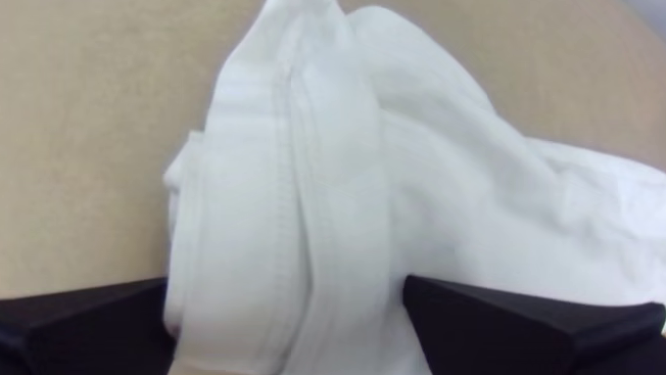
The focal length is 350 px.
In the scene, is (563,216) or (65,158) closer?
(65,158)

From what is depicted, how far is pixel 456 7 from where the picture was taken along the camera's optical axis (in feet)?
0.61

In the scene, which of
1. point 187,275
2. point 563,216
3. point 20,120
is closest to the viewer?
point 187,275

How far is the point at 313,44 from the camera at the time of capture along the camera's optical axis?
0.12 m

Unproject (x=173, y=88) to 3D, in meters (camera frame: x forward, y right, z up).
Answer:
(0.135, -0.067, 0.043)

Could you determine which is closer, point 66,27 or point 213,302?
point 213,302

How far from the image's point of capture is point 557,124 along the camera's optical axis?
0.19 meters

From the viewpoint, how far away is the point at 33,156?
0.11m

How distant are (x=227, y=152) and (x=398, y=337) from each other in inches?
3.43

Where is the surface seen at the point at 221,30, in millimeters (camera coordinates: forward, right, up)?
(145, -50, 73)

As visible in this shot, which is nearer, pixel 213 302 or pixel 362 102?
pixel 213 302

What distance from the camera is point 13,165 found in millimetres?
109

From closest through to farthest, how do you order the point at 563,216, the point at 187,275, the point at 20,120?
the point at 187,275 < the point at 20,120 < the point at 563,216

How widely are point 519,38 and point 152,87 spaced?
0.22m

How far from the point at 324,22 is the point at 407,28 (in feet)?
0.11

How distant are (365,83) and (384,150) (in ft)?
0.08

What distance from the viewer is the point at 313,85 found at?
0.385 feet

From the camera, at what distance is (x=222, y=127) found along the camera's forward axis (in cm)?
11.0

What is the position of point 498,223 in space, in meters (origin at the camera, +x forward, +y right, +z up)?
(0.137, 0.071, -0.015)

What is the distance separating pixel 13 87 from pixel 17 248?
79 millimetres

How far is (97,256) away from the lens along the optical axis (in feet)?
0.38

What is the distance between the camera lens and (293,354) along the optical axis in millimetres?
103

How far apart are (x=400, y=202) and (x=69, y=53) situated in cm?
16.3
